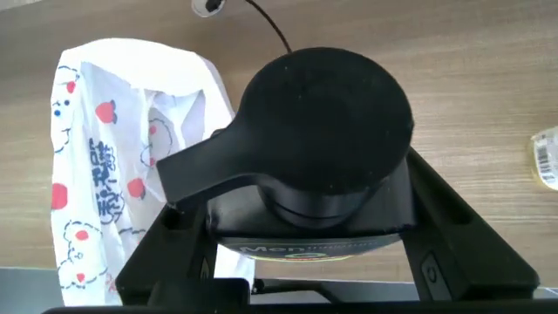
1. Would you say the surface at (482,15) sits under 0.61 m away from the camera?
yes
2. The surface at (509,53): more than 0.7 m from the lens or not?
no
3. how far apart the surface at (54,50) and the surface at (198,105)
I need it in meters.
0.339 m
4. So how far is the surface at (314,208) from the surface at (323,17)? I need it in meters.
0.386 m
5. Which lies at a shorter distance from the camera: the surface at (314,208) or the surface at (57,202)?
the surface at (314,208)
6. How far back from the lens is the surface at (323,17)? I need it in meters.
0.388 m
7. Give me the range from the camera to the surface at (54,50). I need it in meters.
0.513 m
